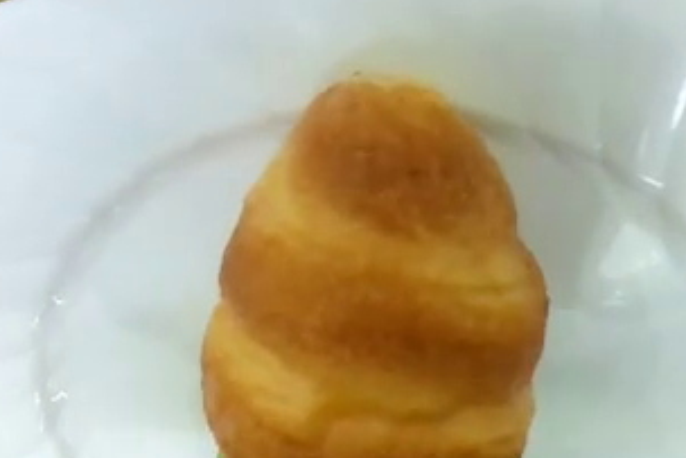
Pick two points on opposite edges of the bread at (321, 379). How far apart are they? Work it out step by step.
True size ≈ 4.7 cm
Opposite edges: (202, 363), (533, 409)
Size in pixels = √((533 − 202)² + (409 − 363)²) = 334 px
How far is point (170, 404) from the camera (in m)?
0.156
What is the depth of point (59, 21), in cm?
11.3
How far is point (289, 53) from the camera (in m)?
0.115
